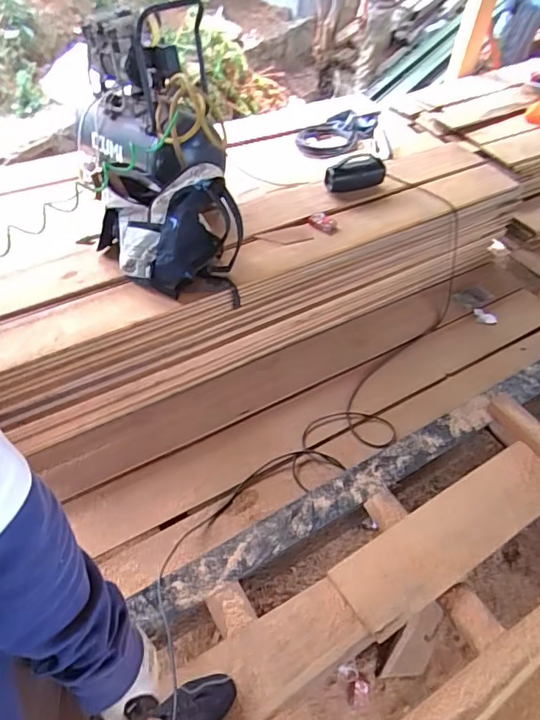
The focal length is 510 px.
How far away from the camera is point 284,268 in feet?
5.541

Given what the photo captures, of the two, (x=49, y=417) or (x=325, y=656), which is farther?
(x=49, y=417)

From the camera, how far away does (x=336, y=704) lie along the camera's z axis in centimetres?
178.1

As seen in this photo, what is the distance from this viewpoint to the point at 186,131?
1.602m

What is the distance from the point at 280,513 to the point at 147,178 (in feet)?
3.752

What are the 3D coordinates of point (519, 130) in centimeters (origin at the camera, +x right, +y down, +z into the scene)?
(122.5, -112.3, 248.0)

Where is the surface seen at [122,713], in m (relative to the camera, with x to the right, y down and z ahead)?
(-0.147, 0.354, 0.506)

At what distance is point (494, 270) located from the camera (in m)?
2.224

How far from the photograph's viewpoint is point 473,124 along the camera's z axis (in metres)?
2.482

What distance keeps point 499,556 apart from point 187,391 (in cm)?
160.5

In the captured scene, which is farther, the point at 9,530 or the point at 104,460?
the point at 104,460

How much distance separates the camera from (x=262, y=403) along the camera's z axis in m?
1.744

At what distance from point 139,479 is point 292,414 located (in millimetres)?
537

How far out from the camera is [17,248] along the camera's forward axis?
173.2cm

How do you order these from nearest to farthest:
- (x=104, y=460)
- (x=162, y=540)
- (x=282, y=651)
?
(x=282, y=651)
(x=162, y=540)
(x=104, y=460)

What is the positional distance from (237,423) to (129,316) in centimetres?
50.0

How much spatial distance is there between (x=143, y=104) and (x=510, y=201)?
4.925 ft

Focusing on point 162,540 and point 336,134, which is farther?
point 336,134

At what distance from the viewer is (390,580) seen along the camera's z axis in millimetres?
1266

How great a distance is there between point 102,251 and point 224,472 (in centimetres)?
83.4

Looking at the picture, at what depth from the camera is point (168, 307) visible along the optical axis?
5.116 ft

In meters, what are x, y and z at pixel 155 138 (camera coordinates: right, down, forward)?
(-0.372, -0.718, 1.639)

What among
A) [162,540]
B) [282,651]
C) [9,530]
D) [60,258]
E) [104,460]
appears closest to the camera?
[9,530]
